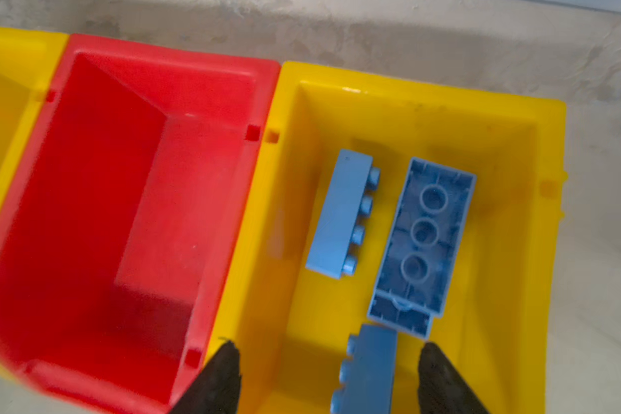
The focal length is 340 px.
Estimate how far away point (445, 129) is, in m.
0.156
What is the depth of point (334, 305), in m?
0.200
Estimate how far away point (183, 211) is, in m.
0.232
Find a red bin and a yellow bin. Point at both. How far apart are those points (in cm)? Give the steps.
Red bin: pixel (165, 59), depth ≈ 16.8 cm
Yellow bin: pixel (425, 92), depth ≈ 14.3 cm
Difference in the image plane ≈ 12.4 cm
Depth difference = 16.8 − 14.3 = 2.5 cm
Straight-line distance = √(difference in the image plane² + depth difference²) = √(12.4² + 2.5²) = 12.6 cm
